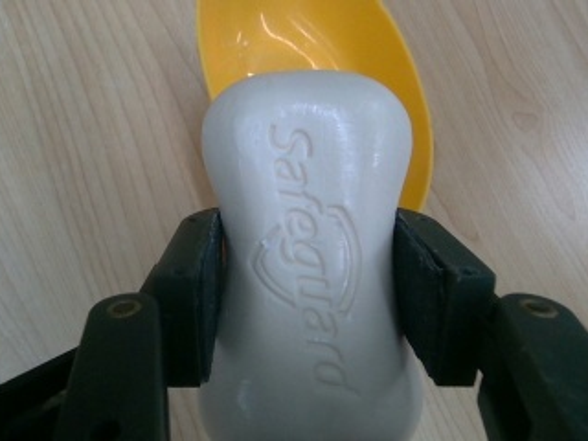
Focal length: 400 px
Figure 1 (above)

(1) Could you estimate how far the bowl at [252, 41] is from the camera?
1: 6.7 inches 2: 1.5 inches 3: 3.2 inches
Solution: 1: 6.7 inches
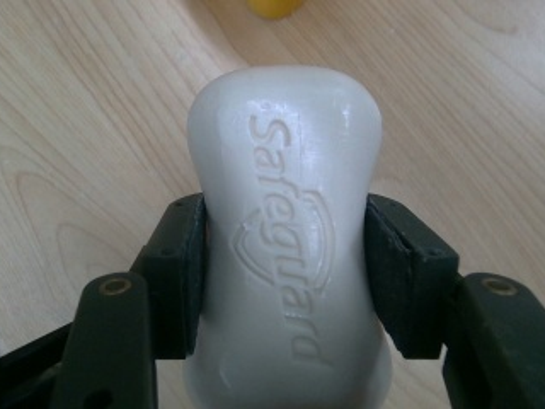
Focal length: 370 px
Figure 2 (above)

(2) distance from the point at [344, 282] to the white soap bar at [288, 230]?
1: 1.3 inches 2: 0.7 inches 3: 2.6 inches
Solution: 2: 0.7 inches
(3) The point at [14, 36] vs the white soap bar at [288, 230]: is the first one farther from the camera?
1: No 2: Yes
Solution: 2: Yes
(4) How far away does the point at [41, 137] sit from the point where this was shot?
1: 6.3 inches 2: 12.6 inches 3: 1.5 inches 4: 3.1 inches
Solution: 1: 6.3 inches
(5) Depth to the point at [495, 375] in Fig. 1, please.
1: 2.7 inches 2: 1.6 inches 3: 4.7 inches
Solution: 1: 2.7 inches
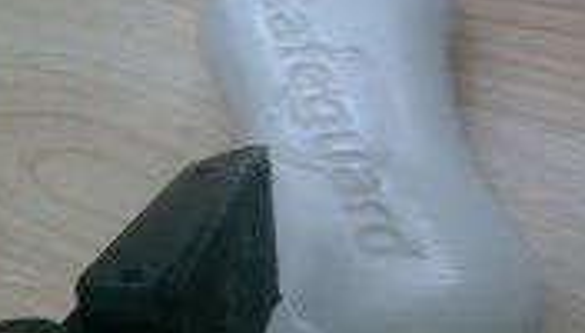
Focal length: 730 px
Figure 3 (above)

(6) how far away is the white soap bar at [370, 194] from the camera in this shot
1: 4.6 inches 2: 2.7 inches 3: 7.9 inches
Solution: 1: 4.6 inches
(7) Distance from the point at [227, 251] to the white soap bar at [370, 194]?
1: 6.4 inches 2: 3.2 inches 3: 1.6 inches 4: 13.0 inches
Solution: 3: 1.6 inches
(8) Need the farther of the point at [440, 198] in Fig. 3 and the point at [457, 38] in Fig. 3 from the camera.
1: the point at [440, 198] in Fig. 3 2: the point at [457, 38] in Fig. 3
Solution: 2: the point at [457, 38] in Fig. 3
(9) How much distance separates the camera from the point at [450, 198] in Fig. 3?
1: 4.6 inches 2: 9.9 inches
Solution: 1: 4.6 inches
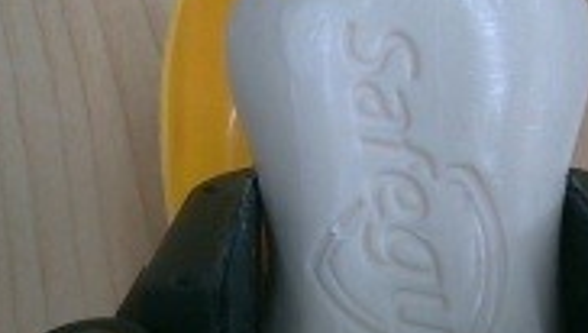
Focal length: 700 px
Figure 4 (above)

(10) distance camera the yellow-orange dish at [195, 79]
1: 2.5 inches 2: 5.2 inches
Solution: 2: 5.2 inches
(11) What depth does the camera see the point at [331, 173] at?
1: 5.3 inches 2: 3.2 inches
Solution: 2: 3.2 inches
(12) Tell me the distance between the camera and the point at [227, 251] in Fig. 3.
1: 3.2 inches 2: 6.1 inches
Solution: 1: 3.2 inches
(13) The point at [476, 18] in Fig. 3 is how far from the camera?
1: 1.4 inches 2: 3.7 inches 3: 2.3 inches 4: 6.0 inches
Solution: 4: 6.0 inches
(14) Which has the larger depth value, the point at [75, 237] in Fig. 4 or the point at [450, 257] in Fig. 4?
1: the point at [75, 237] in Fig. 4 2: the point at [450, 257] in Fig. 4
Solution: 1: the point at [75, 237] in Fig. 4
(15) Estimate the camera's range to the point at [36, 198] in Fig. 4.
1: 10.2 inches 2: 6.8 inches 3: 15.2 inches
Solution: 2: 6.8 inches
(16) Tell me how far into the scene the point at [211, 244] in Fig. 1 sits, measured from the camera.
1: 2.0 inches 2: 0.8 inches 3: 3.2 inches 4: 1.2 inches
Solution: 3: 3.2 inches
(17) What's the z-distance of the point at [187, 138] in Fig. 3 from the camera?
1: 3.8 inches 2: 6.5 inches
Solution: 2: 6.5 inches
